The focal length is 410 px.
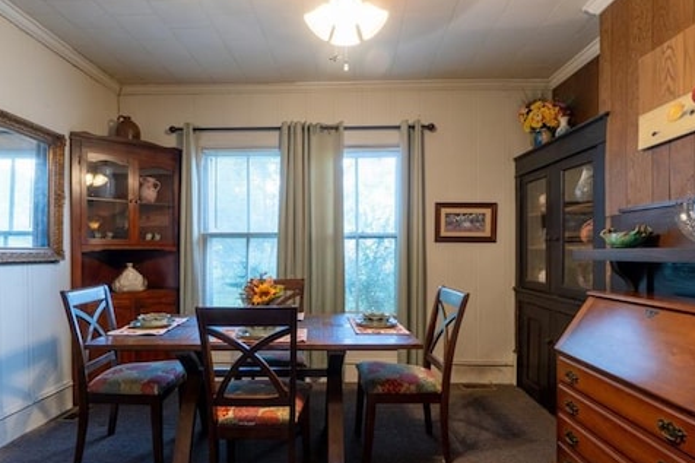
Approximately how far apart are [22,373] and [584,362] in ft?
10.4

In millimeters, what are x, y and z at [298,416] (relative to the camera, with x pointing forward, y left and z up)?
(1958, 243, -910)

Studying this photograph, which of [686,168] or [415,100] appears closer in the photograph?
[686,168]

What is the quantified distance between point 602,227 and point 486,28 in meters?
1.49

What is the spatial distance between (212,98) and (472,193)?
8.15 feet

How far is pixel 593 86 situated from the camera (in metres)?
3.10

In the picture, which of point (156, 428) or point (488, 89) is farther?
point (488, 89)

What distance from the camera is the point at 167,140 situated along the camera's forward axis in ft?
12.0

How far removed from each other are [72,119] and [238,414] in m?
2.62

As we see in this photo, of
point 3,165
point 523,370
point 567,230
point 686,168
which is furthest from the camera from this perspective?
point 523,370

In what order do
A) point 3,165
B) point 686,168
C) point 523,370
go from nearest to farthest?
1. point 686,168
2. point 3,165
3. point 523,370

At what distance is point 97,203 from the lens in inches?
124

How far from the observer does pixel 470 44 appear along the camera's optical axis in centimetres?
305

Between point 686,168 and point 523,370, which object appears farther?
point 523,370

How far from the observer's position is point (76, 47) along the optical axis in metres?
2.96

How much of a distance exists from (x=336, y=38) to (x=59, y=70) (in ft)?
7.18

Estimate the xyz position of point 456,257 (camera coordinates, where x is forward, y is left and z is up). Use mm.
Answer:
(3677, -955, -240)

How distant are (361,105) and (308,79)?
0.51m

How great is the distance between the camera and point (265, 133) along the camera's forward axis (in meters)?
3.67

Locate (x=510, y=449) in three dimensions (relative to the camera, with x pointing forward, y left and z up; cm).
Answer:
(241, -95, -128)

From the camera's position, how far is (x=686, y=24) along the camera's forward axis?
2.00 m

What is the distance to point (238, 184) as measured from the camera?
12.2 feet

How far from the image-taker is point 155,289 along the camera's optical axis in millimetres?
3445
